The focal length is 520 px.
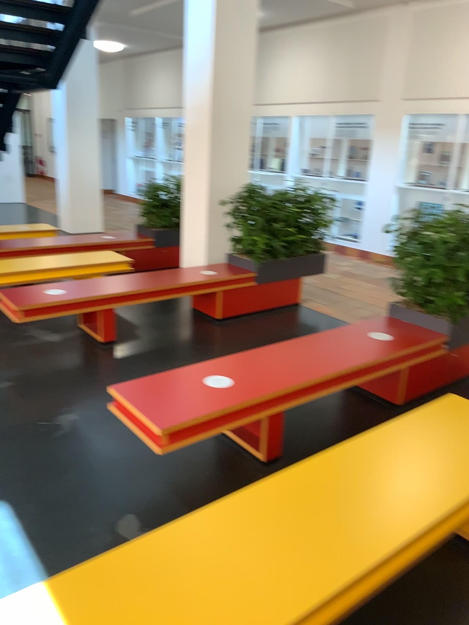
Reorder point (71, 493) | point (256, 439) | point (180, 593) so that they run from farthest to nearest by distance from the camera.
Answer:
point (256, 439), point (71, 493), point (180, 593)

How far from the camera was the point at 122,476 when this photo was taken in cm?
259

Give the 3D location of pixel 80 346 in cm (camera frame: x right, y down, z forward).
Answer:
(-124, 33, 420)

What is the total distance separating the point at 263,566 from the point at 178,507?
924mm

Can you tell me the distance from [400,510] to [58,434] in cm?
193

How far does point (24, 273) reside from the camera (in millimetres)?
4777

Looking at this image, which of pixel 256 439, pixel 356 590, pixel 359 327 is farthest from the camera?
pixel 359 327

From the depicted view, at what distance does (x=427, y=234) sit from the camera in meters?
3.39

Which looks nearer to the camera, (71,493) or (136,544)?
(136,544)

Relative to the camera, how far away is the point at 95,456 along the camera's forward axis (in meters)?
2.74

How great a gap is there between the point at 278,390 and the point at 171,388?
1.79 feet

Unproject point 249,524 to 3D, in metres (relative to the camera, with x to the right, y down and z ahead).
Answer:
(0.05, 0.71, 1.67)

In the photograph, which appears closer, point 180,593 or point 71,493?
point 180,593

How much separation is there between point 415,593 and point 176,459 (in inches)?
50.7

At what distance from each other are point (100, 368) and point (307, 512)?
2.43m

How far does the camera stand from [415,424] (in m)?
2.33

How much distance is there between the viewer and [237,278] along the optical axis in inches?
192

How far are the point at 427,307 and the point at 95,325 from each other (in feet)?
8.47

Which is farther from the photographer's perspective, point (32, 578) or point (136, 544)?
point (32, 578)

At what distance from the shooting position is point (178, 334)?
4438 millimetres

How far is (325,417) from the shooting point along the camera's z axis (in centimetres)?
322

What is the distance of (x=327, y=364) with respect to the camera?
298 cm

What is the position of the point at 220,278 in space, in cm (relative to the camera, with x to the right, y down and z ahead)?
(-13, -25, 482)
